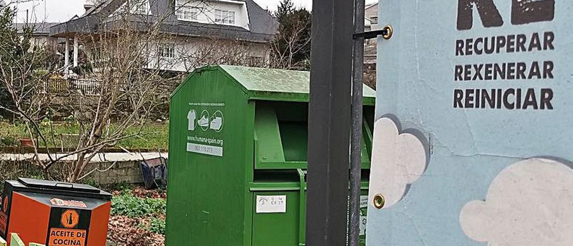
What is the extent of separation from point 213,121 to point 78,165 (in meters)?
5.12

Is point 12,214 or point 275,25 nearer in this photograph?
point 12,214

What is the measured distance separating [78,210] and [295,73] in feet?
4.43

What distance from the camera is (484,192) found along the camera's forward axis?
1023 millimetres

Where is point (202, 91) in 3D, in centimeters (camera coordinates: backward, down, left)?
(-374, -18, 46)

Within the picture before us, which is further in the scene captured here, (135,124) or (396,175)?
(135,124)

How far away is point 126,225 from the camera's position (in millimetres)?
7645

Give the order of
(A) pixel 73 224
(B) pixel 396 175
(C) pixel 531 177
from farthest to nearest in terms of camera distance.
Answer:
(A) pixel 73 224 → (B) pixel 396 175 → (C) pixel 531 177

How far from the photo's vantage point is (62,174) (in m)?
8.56

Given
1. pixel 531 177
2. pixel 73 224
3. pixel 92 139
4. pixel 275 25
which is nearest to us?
pixel 531 177

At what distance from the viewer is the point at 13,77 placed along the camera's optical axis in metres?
7.96

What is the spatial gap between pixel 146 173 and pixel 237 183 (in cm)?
746

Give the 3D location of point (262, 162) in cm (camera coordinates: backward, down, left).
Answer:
(-328, 19, 11)

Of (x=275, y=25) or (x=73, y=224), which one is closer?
(x=73, y=224)

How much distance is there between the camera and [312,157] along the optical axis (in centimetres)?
133

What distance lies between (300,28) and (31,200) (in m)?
11.7

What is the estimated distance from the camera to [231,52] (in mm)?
13265

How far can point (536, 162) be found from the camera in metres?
0.97

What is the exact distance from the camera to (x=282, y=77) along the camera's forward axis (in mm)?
3545

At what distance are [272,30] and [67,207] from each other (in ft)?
47.8

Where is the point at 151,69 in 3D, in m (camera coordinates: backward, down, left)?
(-9.12, -0.72, 1.83)

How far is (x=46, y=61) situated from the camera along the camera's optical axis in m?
9.76

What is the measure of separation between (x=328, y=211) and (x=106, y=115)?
6.97 m
